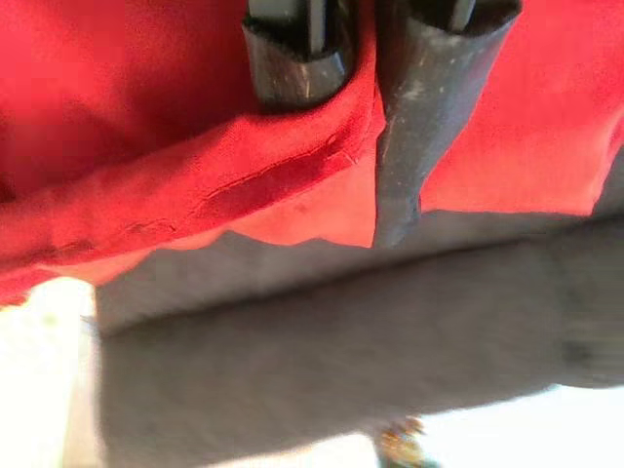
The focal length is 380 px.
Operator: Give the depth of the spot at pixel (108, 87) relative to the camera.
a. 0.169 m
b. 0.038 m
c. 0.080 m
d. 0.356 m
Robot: c
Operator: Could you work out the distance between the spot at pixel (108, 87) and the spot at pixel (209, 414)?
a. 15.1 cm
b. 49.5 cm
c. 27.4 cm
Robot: b
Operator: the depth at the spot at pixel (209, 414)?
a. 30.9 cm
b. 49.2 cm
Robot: b
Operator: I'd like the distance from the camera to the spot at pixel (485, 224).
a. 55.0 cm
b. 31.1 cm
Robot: a
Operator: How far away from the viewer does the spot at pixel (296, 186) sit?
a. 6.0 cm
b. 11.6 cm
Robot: a
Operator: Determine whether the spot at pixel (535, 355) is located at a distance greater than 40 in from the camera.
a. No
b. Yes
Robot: a
